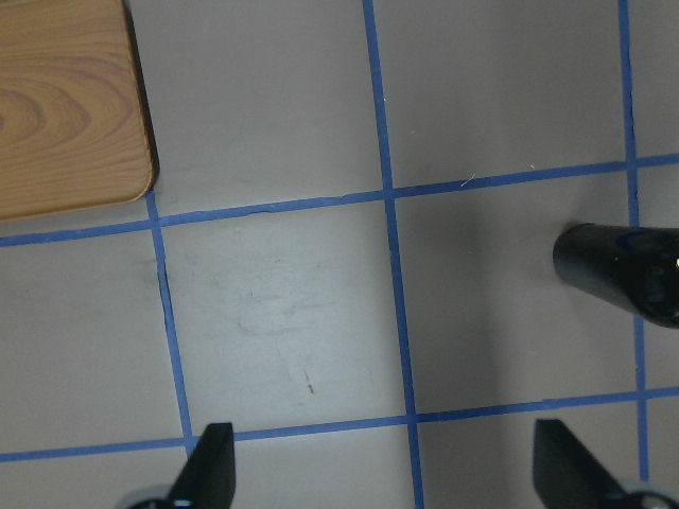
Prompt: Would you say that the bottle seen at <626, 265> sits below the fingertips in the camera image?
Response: No.

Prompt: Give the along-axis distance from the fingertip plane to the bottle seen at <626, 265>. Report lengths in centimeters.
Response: Around 20.8 centimeters forward.

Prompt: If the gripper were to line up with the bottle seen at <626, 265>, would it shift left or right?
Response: Should be right.

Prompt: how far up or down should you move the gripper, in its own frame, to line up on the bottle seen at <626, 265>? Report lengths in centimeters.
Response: Move 2.9 centimeters up.

